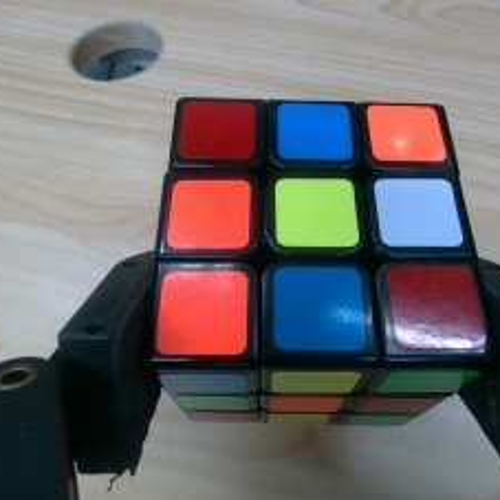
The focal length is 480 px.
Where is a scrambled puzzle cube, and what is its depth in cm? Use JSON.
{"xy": [320, 322], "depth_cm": 7.2}
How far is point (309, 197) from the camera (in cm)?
8.2
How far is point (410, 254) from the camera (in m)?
0.08
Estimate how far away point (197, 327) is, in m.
0.07
